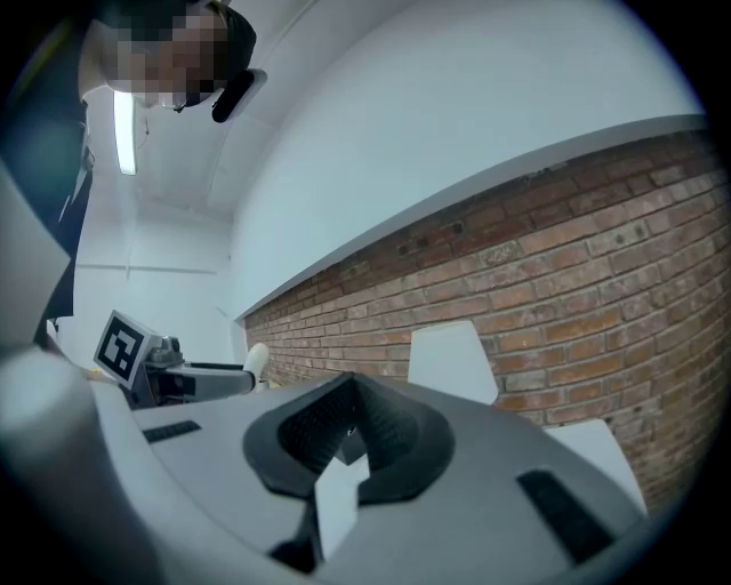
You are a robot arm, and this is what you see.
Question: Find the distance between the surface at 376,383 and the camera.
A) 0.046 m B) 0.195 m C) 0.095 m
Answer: C

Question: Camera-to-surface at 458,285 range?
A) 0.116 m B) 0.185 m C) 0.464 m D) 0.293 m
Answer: C

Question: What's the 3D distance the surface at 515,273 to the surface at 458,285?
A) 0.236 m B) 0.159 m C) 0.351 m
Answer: B

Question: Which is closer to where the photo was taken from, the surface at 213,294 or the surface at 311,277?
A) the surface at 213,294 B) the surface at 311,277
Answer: B

